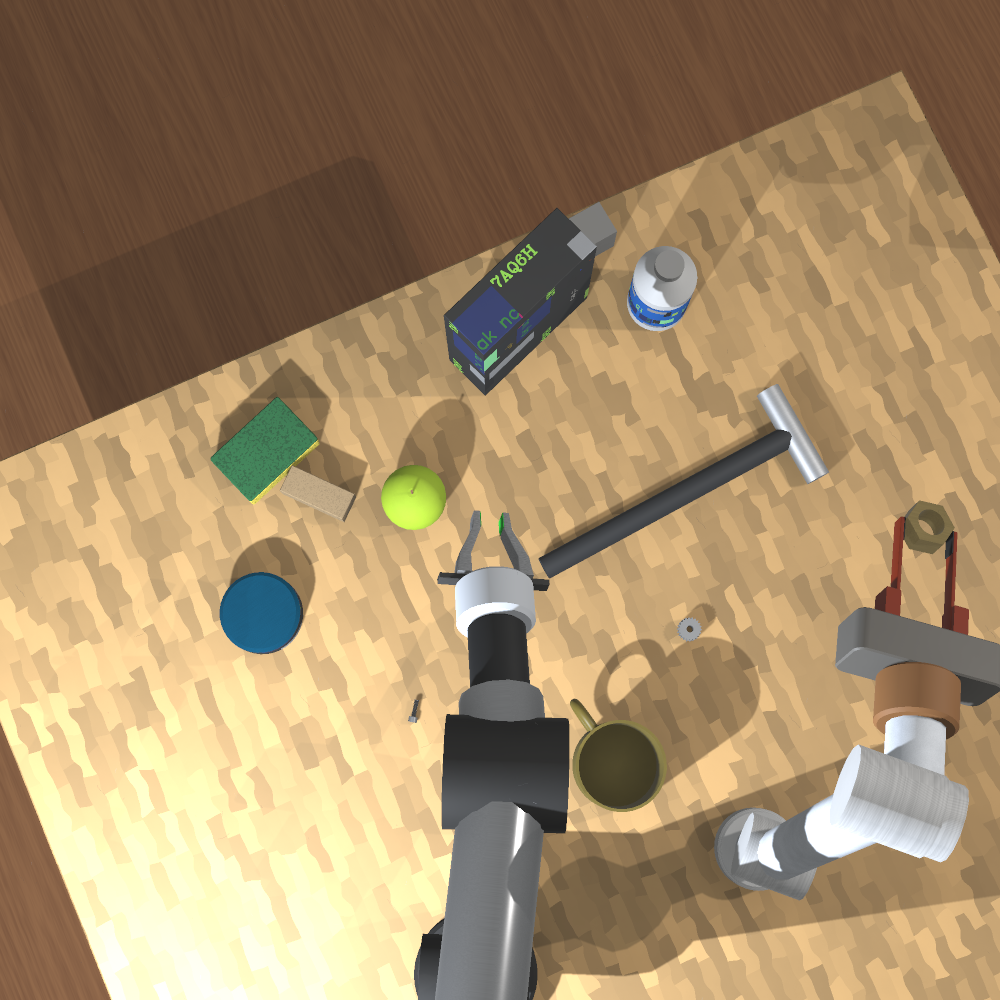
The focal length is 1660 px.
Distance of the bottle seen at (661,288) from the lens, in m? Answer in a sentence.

It's about 1.71 m away.

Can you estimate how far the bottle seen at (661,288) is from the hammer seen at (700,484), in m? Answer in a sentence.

They're about 0.22 m apart.

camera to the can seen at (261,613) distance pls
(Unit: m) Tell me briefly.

Close to 1.74 m.

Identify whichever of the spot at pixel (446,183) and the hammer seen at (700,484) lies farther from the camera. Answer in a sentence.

The spot at pixel (446,183) sits farther back.

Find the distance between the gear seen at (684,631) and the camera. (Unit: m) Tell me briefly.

Close to 1.76 m.

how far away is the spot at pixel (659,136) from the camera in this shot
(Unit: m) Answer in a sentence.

Its depth is about 2.72 m.

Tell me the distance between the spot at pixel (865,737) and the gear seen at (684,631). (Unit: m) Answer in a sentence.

They're about 0.22 m apart.

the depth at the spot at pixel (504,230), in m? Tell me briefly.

Roughly 2.70 m.

